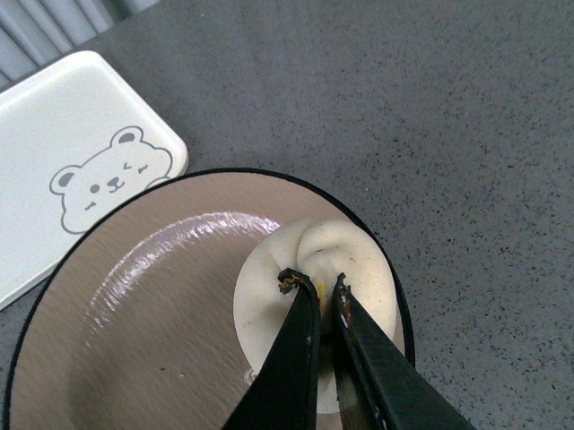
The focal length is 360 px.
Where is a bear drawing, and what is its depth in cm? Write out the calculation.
Pixel: (107, 175)
Edge pixels: (62, 205), (156, 147)
Apparent size = √((156 - 62)² + (205 - 147)²) = 110 px
Actual size ≈ 10.1 cm
Depth = focal length × actual size / apparent size = 360 × 10.1 / 110 = 33.1 cm
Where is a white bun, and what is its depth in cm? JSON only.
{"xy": [358, 261], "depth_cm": 10.3}
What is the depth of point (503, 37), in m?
0.345
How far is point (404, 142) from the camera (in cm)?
29.9
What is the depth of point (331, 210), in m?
0.222
